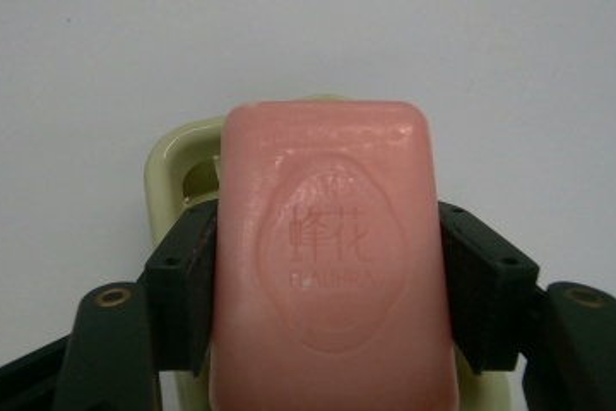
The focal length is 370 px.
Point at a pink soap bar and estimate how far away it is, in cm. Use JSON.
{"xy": [331, 334], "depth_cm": 7.5}
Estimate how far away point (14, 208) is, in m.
0.15
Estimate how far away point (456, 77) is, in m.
0.18
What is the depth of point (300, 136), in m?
0.09
